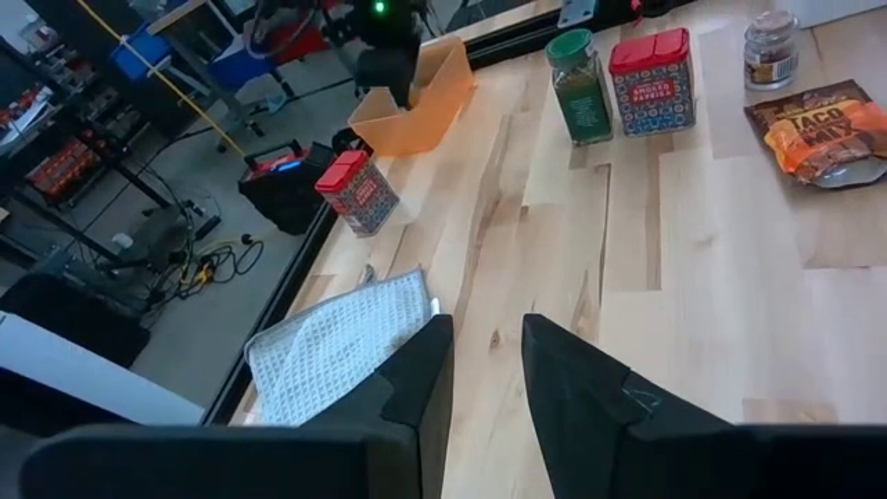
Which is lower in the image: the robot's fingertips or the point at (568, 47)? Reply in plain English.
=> In the image, the robot's fingertips appear lower than the point at (568, 47).
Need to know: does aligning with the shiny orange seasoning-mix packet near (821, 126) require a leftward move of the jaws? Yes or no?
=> no
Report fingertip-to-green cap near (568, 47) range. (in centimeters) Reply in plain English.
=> The green cap near (568, 47) is located 38.6 cm from the end effector's fingertips.
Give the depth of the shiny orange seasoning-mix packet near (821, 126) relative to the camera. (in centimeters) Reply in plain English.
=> In camera coordinates, the shiny orange seasoning-mix packet near (821, 126) has a depth of 35.2 cm.
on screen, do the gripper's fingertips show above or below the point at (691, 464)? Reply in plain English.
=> In the 2D image, the gripper's fingertips are above the point at (691, 464).
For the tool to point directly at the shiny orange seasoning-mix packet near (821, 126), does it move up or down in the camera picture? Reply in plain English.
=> To line up on the shiny orange seasoning-mix packet near (821, 126), the camera view shows the gripper should go up.
